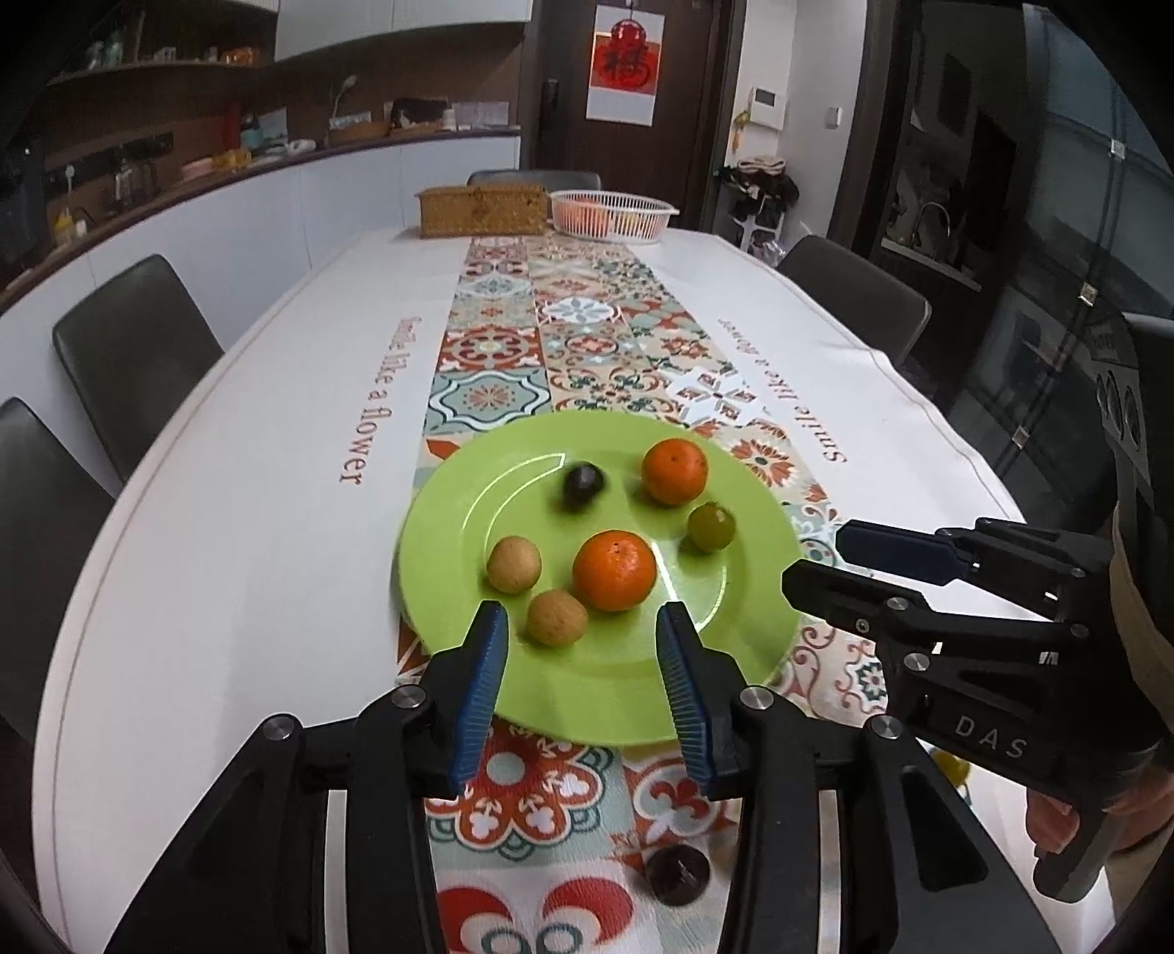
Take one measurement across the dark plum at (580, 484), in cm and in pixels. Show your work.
True size ≈ 3.0 cm
Edges: (563, 505), (596, 466)
Apparent size = √((596 - 563)² + (505 - 466)²) = 51 px
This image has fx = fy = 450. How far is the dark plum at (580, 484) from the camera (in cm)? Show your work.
Depth = focal length · true size / apparent size = 450 · 3.0 / 51 = 26.5 cm
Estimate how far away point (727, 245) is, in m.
0.899
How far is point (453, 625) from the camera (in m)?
0.195
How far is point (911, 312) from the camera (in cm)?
49.4
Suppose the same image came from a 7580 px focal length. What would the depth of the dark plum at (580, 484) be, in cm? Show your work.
Depth = focal length · true size / apparent size = 7580 · 3.0 / 51 = 445.9 cm
